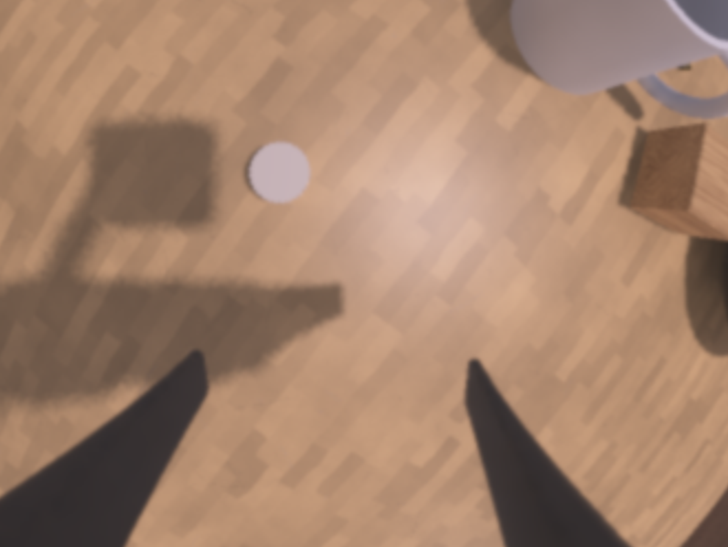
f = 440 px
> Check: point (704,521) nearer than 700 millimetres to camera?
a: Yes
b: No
b
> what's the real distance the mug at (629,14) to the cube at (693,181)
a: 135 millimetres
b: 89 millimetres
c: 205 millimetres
b
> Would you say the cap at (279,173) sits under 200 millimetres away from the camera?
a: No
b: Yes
b
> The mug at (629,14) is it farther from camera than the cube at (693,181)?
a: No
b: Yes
a
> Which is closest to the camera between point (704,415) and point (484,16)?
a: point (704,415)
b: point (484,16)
b
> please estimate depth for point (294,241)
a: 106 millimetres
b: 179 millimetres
b
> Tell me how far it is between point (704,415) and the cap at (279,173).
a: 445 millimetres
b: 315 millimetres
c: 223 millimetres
b
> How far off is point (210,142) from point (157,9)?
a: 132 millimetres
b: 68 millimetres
b
